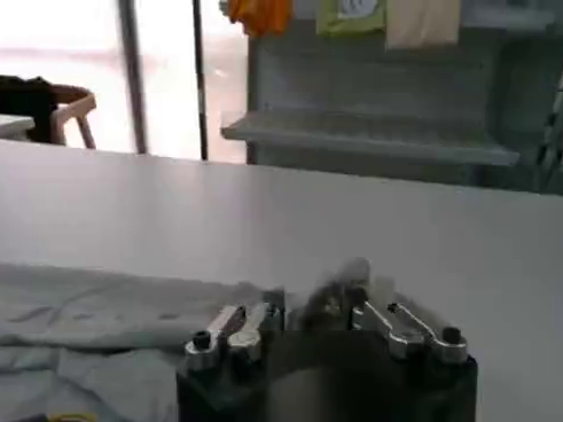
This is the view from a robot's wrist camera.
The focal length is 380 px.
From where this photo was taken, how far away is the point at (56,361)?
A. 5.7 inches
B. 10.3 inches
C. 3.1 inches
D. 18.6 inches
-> B
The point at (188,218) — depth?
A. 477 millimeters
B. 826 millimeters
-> A
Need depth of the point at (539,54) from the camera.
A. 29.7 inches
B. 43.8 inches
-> B
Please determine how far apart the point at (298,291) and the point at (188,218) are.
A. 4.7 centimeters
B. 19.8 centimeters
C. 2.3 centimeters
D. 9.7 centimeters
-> B
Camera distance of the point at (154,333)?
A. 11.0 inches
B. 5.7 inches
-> A
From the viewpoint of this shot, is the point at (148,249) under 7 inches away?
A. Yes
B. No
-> B
